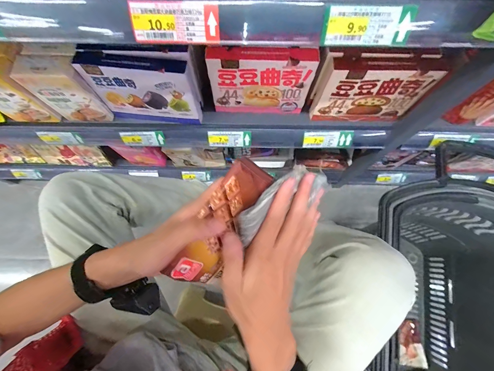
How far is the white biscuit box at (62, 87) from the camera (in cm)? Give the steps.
Edges: (21, 47), (114, 117)
Actual size ≈ 22.4 cm
Apparent size = √((114 − 21)² + (117 − 47)²) = 116 px
Focal length ≈ 240 px
Depth = focal length × actual size ÷ apparent size = 240 × 22.4 ÷ 116 = 46.3 cm
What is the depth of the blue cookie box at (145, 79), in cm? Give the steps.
Edges: (74, 68), (194, 70)
Actual size ≈ 22.5 cm
Apparent size = √((194 − 74)² + (70 − 68)²) = 120 px
Depth = focal length × actual size ÷ apparent size = 240 × 22.5 ÷ 120 = 45.0 cm
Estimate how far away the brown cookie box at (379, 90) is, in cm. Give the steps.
Edges: (316, 83), (438, 82)
Actual size ≈ 22.8 cm
Apparent size = √((438 − 316)² + (83 − 82)²) = 122 px
Depth = focal length × actual size ÷ apparent size = 240 × 22.8 ÷ 122 = 44.9 cm
